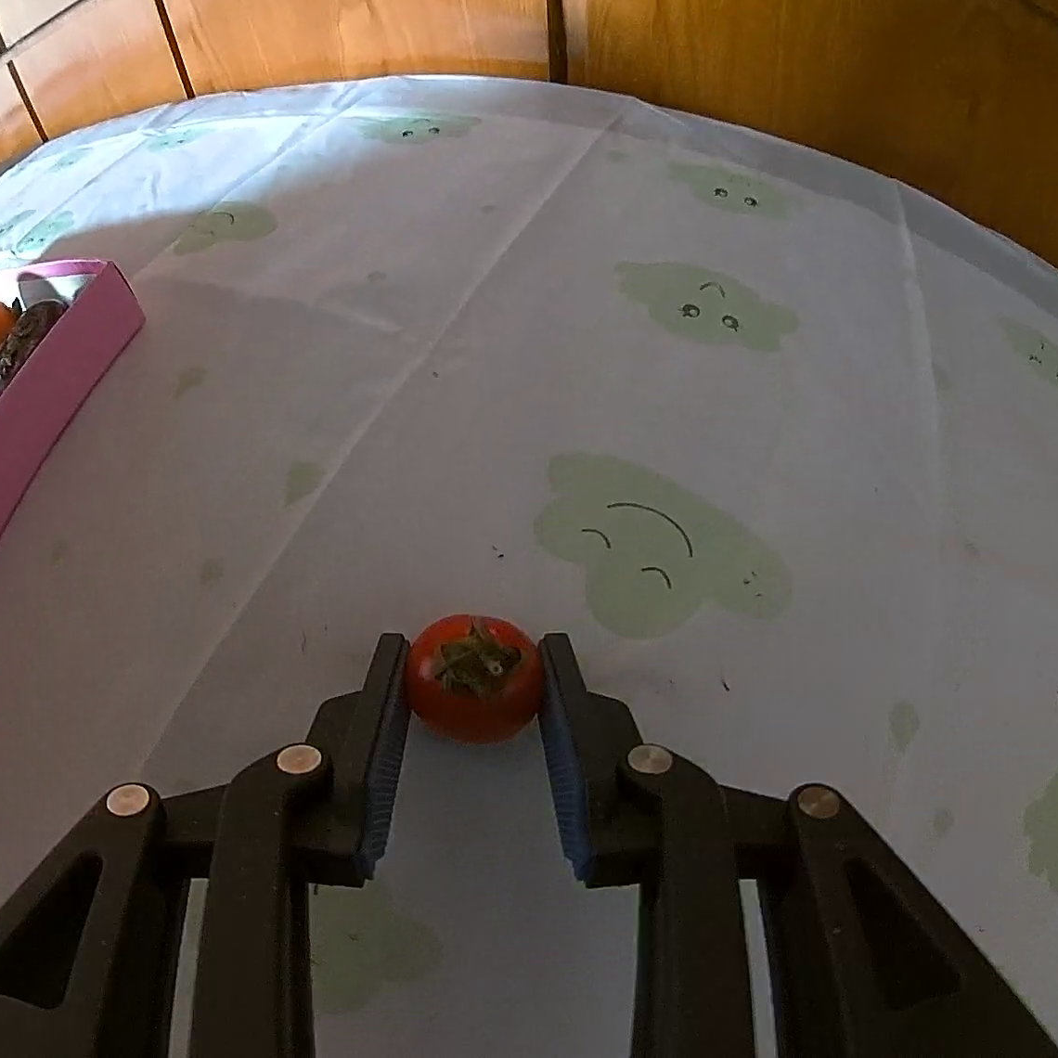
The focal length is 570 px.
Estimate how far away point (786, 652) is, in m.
0.118
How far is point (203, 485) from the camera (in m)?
0.151
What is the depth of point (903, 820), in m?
0.091
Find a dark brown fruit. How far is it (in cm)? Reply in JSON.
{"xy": [38, 318], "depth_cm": 16.5}
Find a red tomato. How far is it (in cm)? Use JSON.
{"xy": [476, 678], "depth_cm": 10.1}
